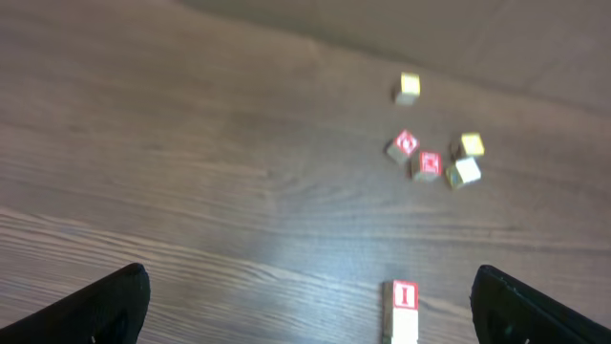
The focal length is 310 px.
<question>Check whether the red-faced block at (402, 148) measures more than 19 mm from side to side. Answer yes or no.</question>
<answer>yes</answer>
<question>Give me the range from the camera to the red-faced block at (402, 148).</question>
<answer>43.2 cm</answer>
